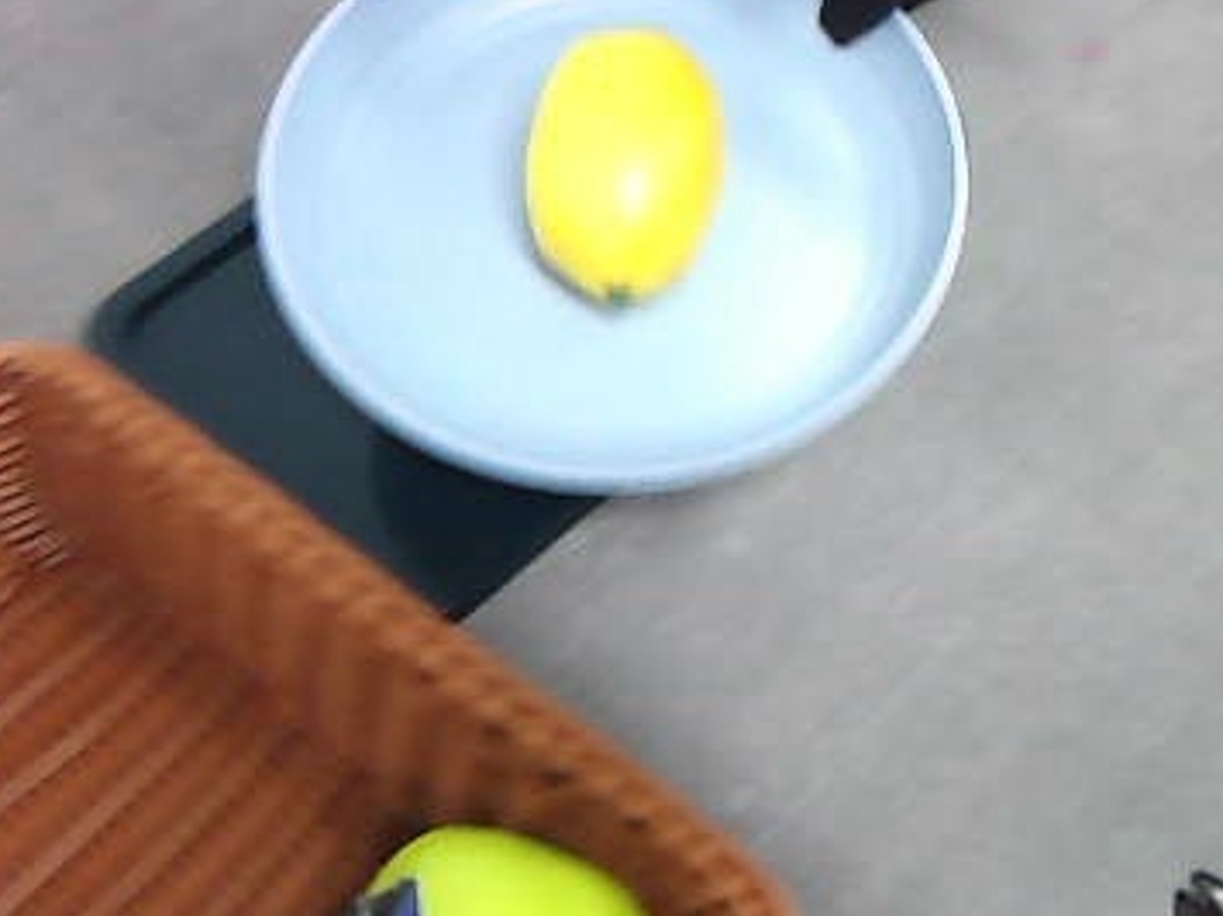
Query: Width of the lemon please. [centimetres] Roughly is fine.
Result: ~6 cm
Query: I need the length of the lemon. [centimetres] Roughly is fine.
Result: ~9 cm
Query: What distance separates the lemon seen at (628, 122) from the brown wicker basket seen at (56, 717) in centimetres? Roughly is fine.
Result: ~24 cm
